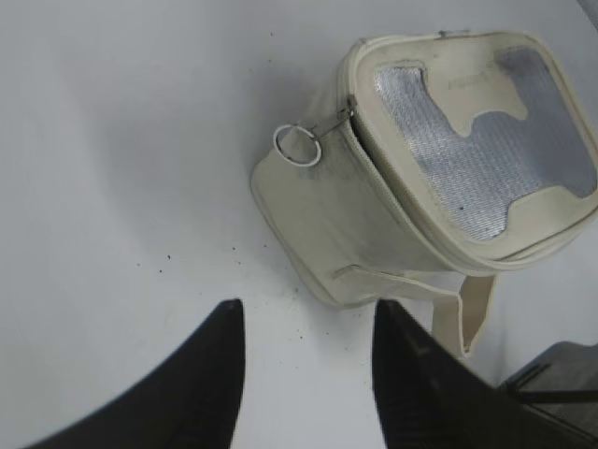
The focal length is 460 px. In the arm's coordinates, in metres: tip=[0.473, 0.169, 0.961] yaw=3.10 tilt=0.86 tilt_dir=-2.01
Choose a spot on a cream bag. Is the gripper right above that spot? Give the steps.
Cream bag: at (392, 214)
Where the gripper would land: (173, 373)
Error right in the image ≈ 0.077 m
Error up in the image ≈ 0.071 m
Image right, in the arm's axes = (cos(yaw), sin(yaw)) = (cos(3.10), sin(3.10)) = (-0.999, 0.042)
Image up, in the arm's axes = (-sin(yaw), cos(yaw)) = (-0.042, -0.999)
Move = error right * image right + error up * image up = 0.077 * (-0.999, 0.042) + 0.071 * (-0.042, -0.999) = (-0.080, -0.068) m
Target = tip + move = (0.473, 0.169) + (-0.080, -0.068) = (0.393, 0.101) m
Length of the move = sqrt((-0.080)^2 + (-0.068)^2) = 0.105 m
Lined up (within 0.02 m)? 0.105 >= 0.02, so no
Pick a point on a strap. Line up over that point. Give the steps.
Strap: at (472, 313)
Where the gripper would land: (173, 373)
Error right in the image ≈ 0.183 m
Error up in the image ≈ 0.043 m
Image right, in the arm's axes = (cos(yaw), sin(yaw)) = (cos(3.10), sin(3.10)) = (-0.999, 0.042)
Image up, in the arm's axes = (-sin(yaw), cos(yaw)) = (-0.042, -0.999)
Move = error right * image right + error up * image up = 0.183 * (-0.999, 0.042) + 0.043 * (-0.042, -0.999) = (-0.185, -0.035) m
Target = tip + move = (0.473, 0.169) + (-0.185, -0.035) = (0.288, 0.134) m
Length of the move = sqrt((-0.185)^2 + (-0.035)^2) = 0.188 m
Lined up already (within 0.02 m)? 0.188 >= 0.02, so no
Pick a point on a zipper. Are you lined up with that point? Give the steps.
Zipper: at (351, 111)
Where the gripper would land: (173, 373)
Error right in the image ≈ 0.050 m
Error up in the image ≈ 0.119 m
Image right, in the arm's axes = (cos(yaw), sin(yaw)) = (cos(3.10), sin(3.10)) = (-0.999, 0.042)
Image up, in the arm's axes = (-sin(yaw), cos(yaw)) = (-0.042, -0.999)
Move = error right * image right + error up * image up = 0.050 * (-0.999, 0.042) + 0.119 * (-0.042, -0.999) = (-0.055, -0.117) m
Target = tip + move = (0.473, 0.169) + (-0.055, -0.117) = (0.418, 0.052) m
Length of the move = sqrt((-0.055)^2 + (-0.117)^2) = 0.129 m
Lined up (within 0.02 m)? 0.129 >= 0.02, so no
